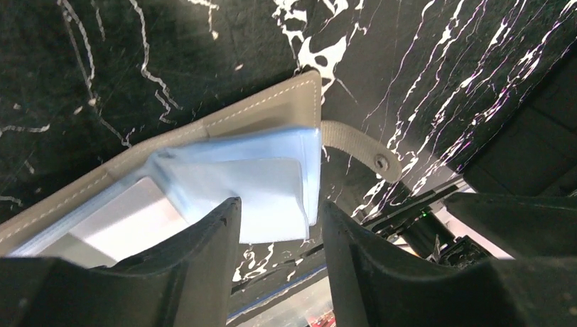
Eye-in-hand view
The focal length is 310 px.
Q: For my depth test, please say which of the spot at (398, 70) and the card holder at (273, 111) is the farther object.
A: The spot at (398, 70).
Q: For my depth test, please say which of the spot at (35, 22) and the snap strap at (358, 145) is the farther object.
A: The snap strap at (358, 145).
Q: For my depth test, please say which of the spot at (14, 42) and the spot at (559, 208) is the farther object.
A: The spot at (559, 208).
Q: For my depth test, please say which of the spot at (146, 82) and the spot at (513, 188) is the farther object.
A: The spot at (513, 188).
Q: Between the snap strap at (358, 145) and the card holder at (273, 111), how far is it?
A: 0.058 m.
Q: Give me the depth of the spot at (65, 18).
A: 0.083 m.
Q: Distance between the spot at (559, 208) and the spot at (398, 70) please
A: 0.107 m.
